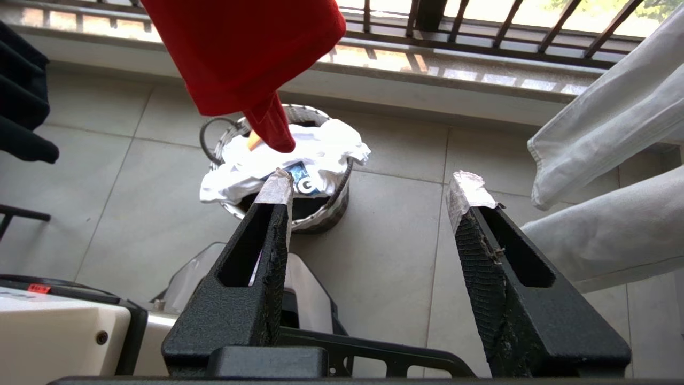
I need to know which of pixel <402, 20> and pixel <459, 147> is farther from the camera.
pixel <459, 147>
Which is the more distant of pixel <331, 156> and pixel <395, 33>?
pixel <395, 33>
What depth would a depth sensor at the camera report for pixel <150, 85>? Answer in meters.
1.44
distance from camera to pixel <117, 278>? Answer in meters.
1.26
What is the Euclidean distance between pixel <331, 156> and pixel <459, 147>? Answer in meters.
0.59
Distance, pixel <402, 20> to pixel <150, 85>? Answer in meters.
1.07
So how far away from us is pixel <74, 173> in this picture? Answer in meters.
1.38
